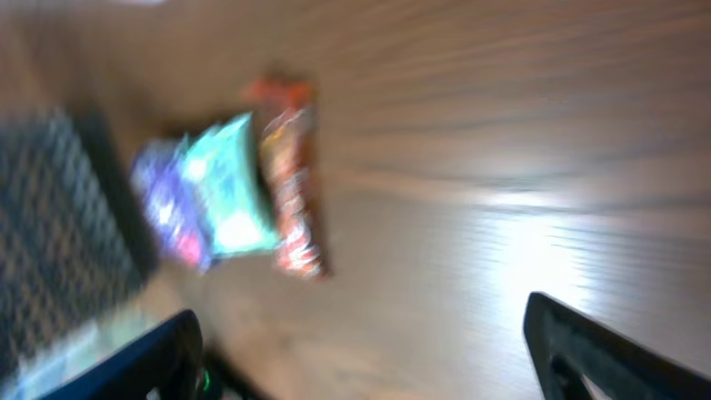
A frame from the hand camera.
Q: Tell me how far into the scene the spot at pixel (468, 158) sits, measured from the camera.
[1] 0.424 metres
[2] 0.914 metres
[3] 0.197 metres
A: [3] 0.197 metres
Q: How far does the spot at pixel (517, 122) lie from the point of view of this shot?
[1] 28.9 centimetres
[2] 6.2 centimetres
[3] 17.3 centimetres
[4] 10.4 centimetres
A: [3] 17.3 centimetres
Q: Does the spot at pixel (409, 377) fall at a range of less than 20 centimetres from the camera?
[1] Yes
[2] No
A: [2] No
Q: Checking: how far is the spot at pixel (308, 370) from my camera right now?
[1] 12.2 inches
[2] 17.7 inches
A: [2] 17.7 inches
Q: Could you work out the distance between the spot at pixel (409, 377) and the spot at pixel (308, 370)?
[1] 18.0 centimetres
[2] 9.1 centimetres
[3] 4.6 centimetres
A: [1] 18.0 centimetres
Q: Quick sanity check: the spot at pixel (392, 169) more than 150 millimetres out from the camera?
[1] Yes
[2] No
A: [1] Yes
